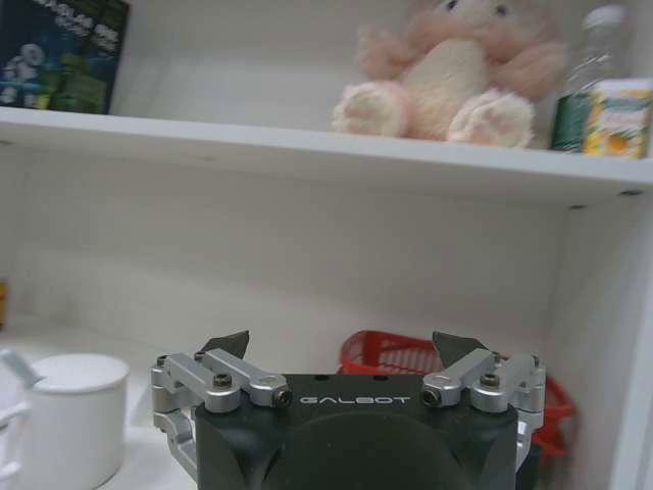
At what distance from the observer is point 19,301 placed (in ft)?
2.63

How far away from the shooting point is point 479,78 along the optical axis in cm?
45.1

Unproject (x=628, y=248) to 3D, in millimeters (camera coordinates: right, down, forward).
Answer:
(275, 0, 354)

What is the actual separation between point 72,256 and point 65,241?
0.03 metres

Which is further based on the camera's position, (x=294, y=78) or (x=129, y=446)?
(x=294, y=78)

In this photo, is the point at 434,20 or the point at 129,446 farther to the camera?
the point at 434,20

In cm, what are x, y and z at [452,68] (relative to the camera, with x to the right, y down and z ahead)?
(14.9, -20.4, 45.1)

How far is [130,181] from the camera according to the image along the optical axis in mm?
721

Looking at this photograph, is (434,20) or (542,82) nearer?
(542,82)

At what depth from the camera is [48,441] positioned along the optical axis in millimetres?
322

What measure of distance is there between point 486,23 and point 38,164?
825 millimetres

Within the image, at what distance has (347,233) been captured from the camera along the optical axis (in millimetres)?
613

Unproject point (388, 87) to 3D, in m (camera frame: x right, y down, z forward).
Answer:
(0.069, -0.166, 0.408)

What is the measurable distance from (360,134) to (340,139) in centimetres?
3.8

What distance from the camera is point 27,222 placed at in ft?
2.61

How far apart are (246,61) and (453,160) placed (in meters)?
0.46

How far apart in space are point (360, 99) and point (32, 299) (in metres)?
0.78

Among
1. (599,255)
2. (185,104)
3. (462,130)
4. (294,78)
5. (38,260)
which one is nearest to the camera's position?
(462,130)

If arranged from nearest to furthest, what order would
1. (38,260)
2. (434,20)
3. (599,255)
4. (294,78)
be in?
(599,255) → (434,20) → (294,78) → (38,260)

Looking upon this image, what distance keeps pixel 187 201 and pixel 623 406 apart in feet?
2.09

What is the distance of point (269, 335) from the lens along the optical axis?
25.57 inches

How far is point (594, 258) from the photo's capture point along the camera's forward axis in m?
0.42

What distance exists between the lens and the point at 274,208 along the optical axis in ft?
2.11
